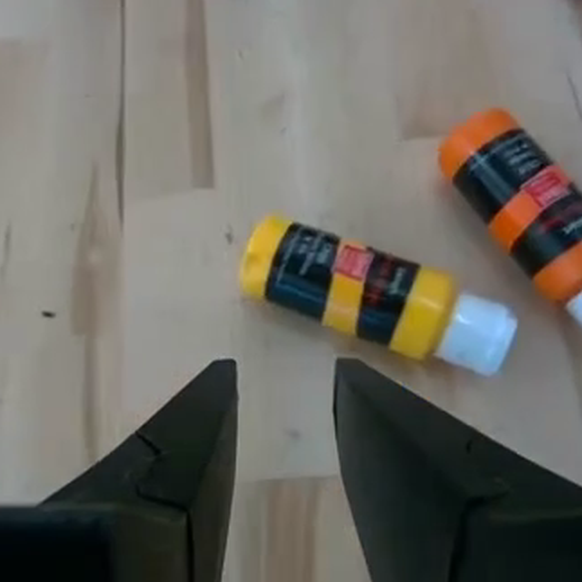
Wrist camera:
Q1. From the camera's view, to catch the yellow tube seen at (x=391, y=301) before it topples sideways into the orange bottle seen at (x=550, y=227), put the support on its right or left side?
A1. right

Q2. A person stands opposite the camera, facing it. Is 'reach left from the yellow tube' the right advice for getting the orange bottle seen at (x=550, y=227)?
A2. yes

